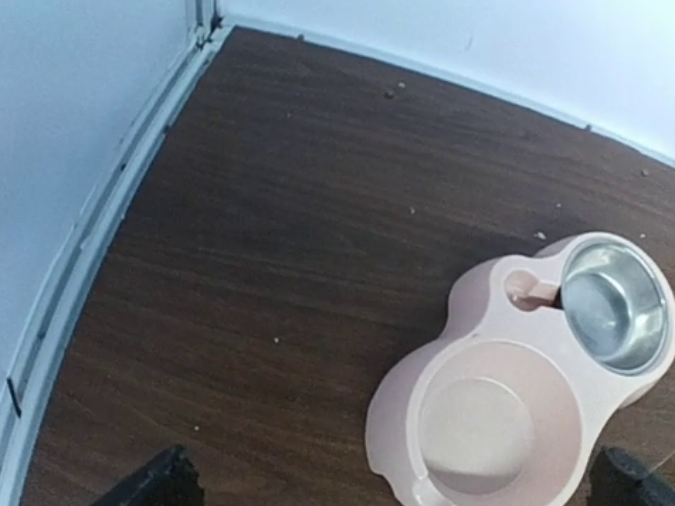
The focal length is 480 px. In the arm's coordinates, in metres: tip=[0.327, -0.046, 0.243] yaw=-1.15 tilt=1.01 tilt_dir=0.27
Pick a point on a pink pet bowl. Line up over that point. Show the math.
Pink pet bowl: at (487, 418)
Going straight down, the gripper lands at: (314, 494)
Error right in the image: about 0.125 m
Error up in the image: about 0.058 m
Image right, in the arm's axes = (cos(yaw), sin(yaw)) = (cos(-1.15), sin(-1.15)) = (0.408, -0.913)
Image up, in the arm's axes = (-sin(yaw), cos(yaw)) = (0.913, 0.408)
Move = error right * image right + error up * image up = 0.125 * (0.408, -0.913) + 0.058 * (0.913, 0.408) = (0.104, -0.090) m
Goal = tip + move = (0.327, -0.046) + (0.104, -0.090) = (0.431, -0.136) m
Distance to move = sqrt(0.104^2 + (-0.090)^2) = 0.138 m
Lined up to begin with (within 0.02 m)? 0.138 >= 0.02, so no
